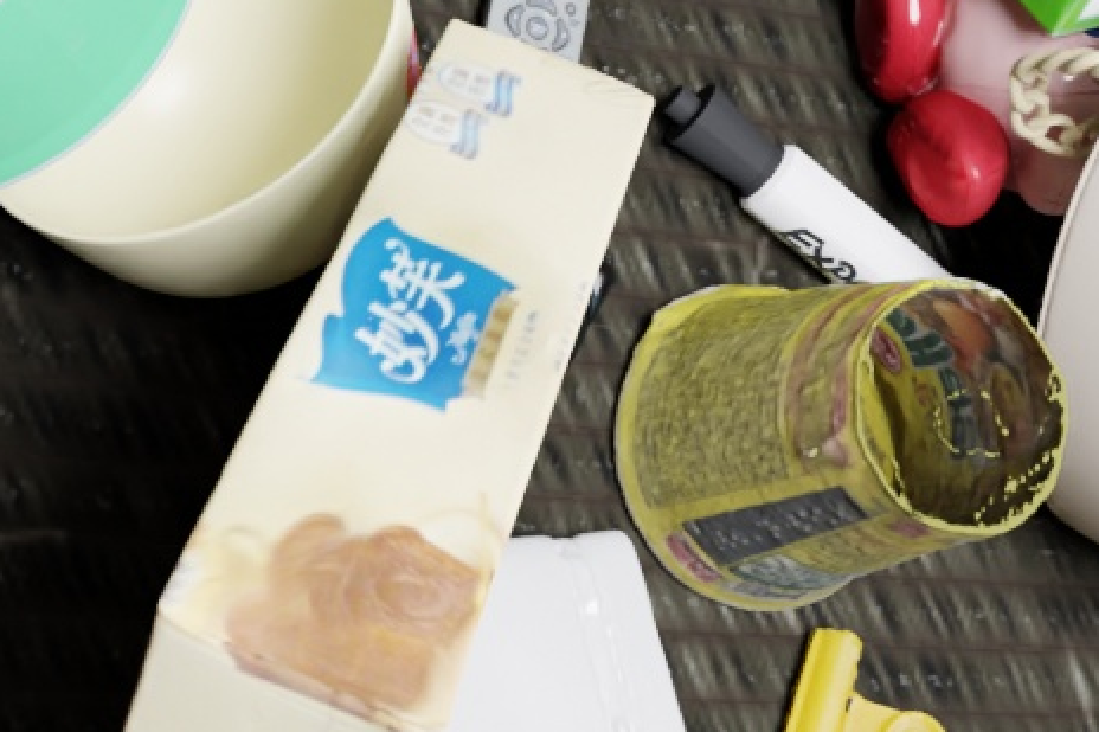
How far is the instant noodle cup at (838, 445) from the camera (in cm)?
61.2
